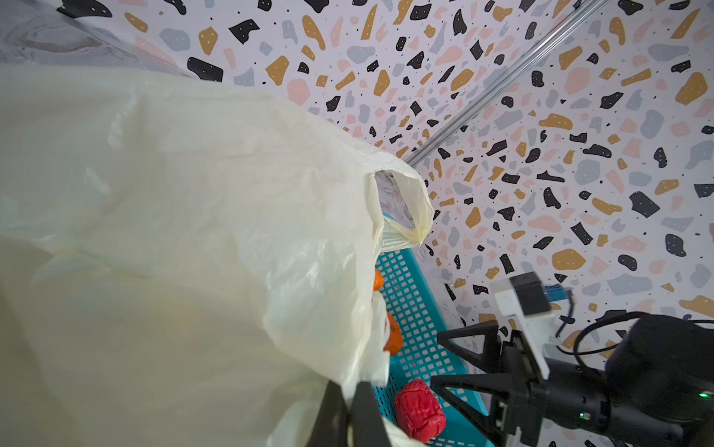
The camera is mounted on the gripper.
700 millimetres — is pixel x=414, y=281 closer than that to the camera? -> Yes.
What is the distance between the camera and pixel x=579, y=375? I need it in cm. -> 24.6 centimetres.
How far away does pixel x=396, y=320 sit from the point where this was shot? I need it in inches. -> 17.2 inches.
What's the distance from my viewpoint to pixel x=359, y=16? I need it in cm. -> 46.6 centimetres.
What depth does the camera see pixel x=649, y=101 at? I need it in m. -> 0.588 metres.
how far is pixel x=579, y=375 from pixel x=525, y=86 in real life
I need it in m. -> 0.768 metres.
